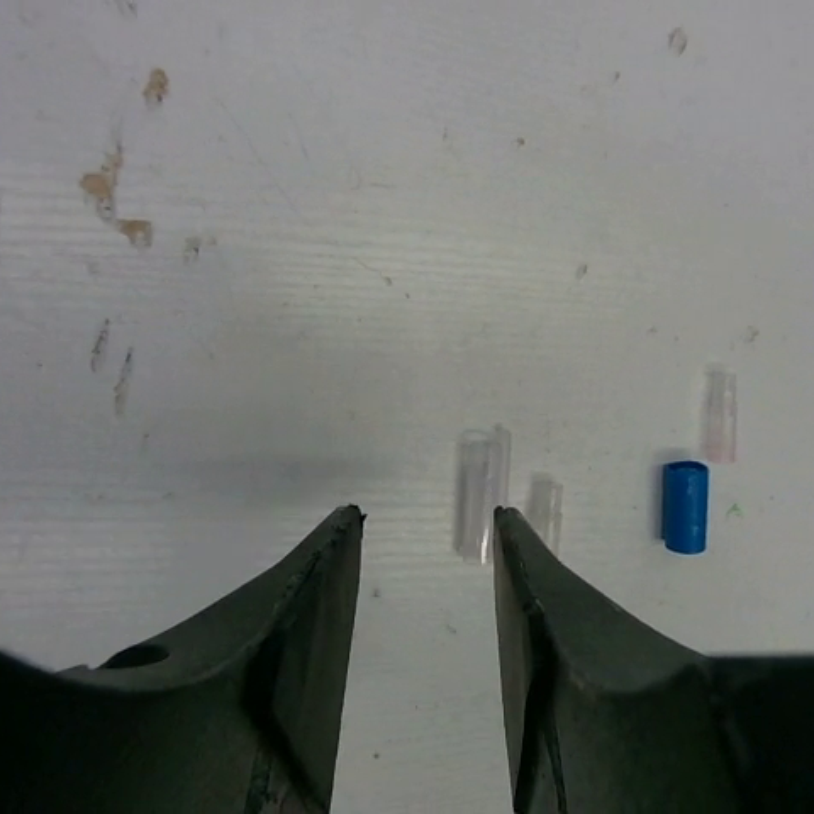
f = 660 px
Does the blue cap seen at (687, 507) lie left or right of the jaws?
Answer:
right
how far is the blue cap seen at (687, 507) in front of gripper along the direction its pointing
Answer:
about 4.9 centimetres
